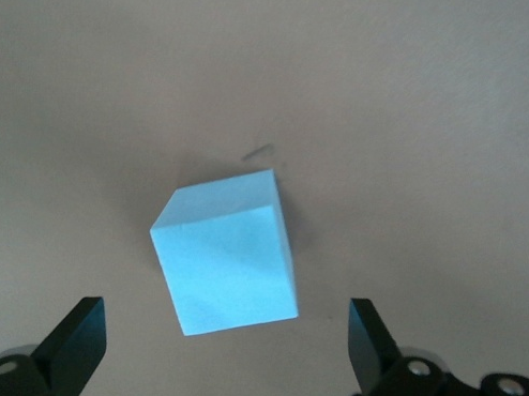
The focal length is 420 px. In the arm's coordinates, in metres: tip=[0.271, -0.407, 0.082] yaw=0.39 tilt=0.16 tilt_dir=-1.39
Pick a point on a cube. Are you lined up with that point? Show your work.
Cube: pixel (220, 235)
Where the gripper would land: (232, 282)
Offset right in the picture ≈ -0.006 m
Offset up in the picture ≈ 0.023 m
Picture right, in the arm's axes = (cos(yaw), sin(yaw)) = (cos(0.39), sin(0.39)) = (0.925, 0.380)
Picture up, in the arm's axes = (-sin(yaw), cos(yaw)) = (-0.380, 0.925)
Move = offset right × picture right + offset up × picture up = -0.006 × (0.925, 0.380) + 0.023 × (-0.380, 0.925) = (-0.014, 0.019) m
New position = tip + move = (0.271, -0.407) + (-0.014, 0.019) = (0.257, -0.388) m
Distance to move = √((-0.014)² + 0.019²) = 0.024 m
Lined up (within 0.02 m)? 0.024 ≥ 0.02, so no
